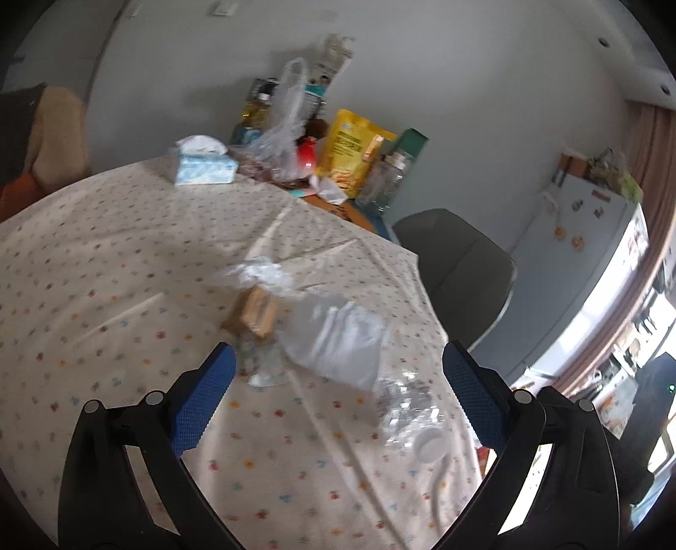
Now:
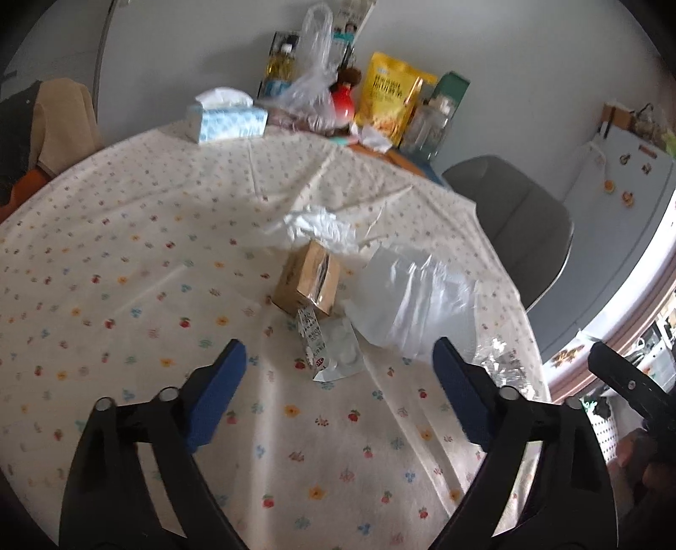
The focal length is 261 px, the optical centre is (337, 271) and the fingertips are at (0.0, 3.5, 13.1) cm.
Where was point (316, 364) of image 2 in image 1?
[251, 373]
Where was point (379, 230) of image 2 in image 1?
[316, 278]
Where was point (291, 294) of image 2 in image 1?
[236, 322]
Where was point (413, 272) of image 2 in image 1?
[334, 313]
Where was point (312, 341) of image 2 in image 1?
[250, 356]
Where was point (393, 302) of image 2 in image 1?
[313, 334]
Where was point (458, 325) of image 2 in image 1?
[365, 355]
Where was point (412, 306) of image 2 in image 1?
[328, 338]
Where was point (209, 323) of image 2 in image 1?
[179, 337]
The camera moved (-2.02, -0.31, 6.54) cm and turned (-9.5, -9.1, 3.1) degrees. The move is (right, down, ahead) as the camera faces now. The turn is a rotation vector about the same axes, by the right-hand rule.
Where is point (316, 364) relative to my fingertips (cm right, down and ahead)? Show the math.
Same point in image 1: (251, 373)
Lens distortion: too large to triangulate
Depth by eye ≈ 14.2 cm
Right of the camera ≈ -1.2 cm
Down from the camera ≈ 5.4 cm
Offset = (right, down, depth) - fingertips = (-1.2, 5.4, 14.2) - (0.0, 3.5, 13.1) = (-1.2, 1.9, 1.1) cm
Between the fingers? no
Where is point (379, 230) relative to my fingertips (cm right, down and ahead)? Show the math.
Same point in image 1: (316, 278)
Lens distortion: small
Without the rotation = (316, 278) rotated by (9.5, 9.1, -3.1) degrees = (357, 234)
Disparity in x = 357 - 379 = -22 px
Pixels from centre = 357 - 337 = 20 px
Depth = (focal length * move right - pixels from centre * move ahead) / disparity = (261 * (-2.02) - 20 * 6.54) / (-22) = (-527.22 - 130.8) / (-22) = -658.02 / (-22) = 29.9 cm
Right of the camera = (x - centre x) * depth / focal length = (379 - 337) * 29.9 / 261 = 4.8 cm
Down from the camera = (y - centre y) * depth / focal length = (230 - 271) * 29.9 / 261 = -4.7 cm
Offset = (right, down, depth) - fingertips = (4.8, -4.7, 29.9) - (0.0, 3.5, 13.1) = (4.8, -8.2, 16.8) cm
Between the fingers? no
